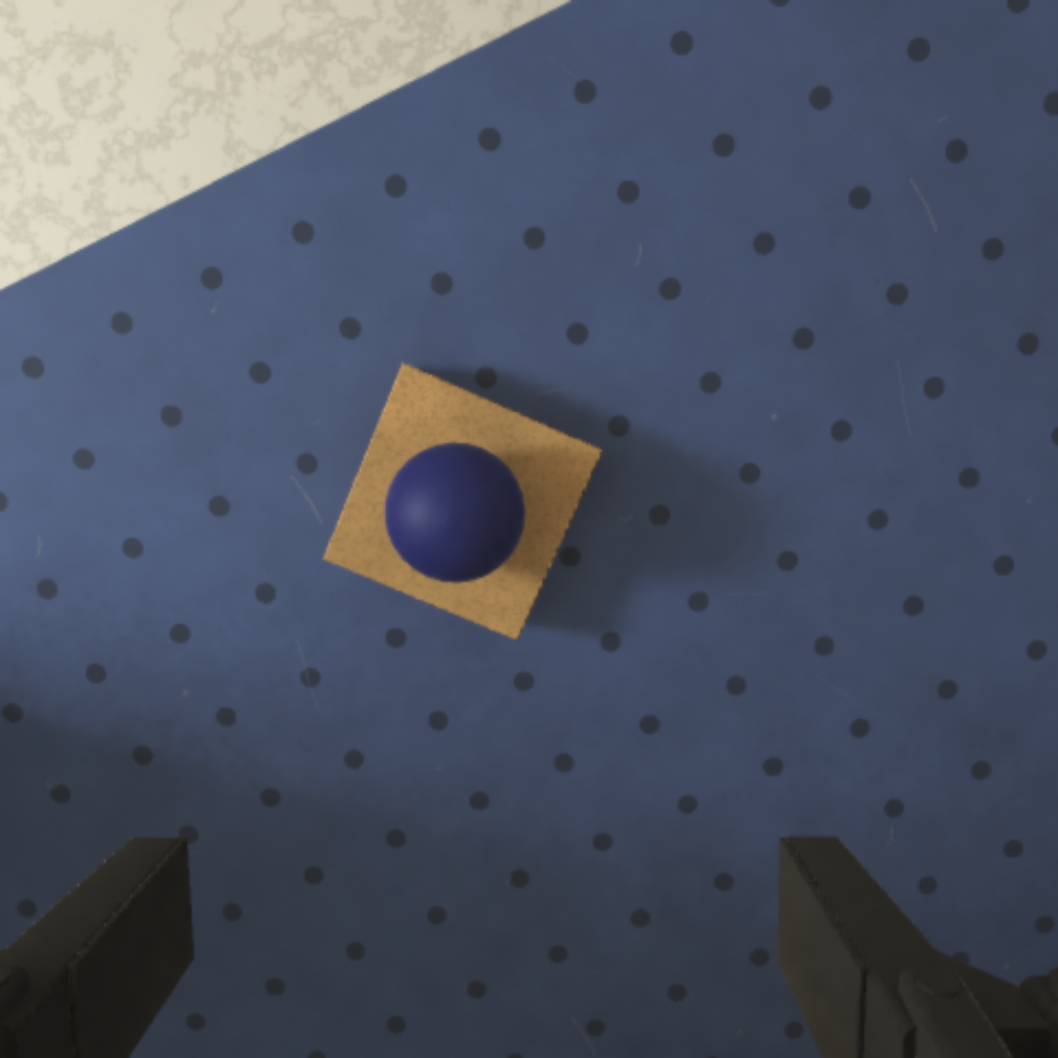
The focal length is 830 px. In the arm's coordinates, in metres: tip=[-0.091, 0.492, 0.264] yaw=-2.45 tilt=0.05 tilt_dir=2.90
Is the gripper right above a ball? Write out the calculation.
Ball: pixel (455, 512)
Where the gripper would land: (504, 561)
Error right in the picture ≈ -0.020 m
Error up in the picture ≈ 0.034 m
Picture right, in the arm's axes = (cos(yaw), sin(yaw)) = (cos(-2.45), sin(-2.45)) = (-0.770, -0.638)
Picture up, in the arm's axes = (-sin(yaw), cos(yaw)) = (0.638, -0.770)
Move = error right × picture right + error up × picture up = -0.020 × (-0.770, -0.638) + 0.034 × (0.638, -0.770) = (0.037, -0.013) m
Target = tip + move = (-0.091, 0.492) + (0.037, -0.013) = (-0.054, 0.479) m
Distance to move = √(0.037² + (-0.013)²) = 0.039 m
Lined up (within 0.02 m)? 0.039 ≥ 0.02, so no
